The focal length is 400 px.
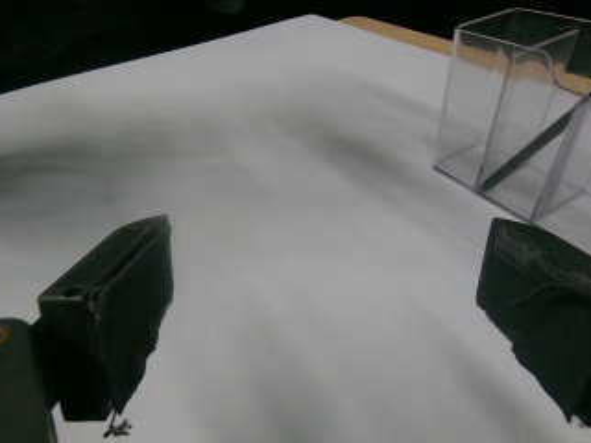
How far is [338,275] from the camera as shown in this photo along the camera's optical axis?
233 mm

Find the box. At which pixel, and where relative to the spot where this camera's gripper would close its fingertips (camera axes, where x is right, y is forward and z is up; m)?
(521, 102), offset (0.120, 0.113, 0.073)

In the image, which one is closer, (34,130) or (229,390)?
(229,390)

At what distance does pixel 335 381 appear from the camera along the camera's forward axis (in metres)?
0.185

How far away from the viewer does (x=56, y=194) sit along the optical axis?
31.7cm

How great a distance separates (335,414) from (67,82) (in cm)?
53.6

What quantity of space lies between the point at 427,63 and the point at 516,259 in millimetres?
442

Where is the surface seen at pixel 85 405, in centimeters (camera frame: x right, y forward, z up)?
(-3.6, 6.7, -3.1)

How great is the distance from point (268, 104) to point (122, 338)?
0.375m

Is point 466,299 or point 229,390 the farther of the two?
point 466,299

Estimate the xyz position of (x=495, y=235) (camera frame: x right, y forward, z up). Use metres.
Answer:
(0.044, 0.090, -0.003)

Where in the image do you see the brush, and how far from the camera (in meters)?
(577, 106), 0.202 meters

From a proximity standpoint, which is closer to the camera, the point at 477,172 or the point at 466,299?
the point at 466,299

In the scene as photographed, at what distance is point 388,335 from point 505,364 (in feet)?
0.173

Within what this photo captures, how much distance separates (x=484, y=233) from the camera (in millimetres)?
252

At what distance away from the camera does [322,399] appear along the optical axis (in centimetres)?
17.9

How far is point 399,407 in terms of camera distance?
0.570 feet

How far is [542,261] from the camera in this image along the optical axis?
7.6 centimetres

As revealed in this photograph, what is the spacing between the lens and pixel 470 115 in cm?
26.1
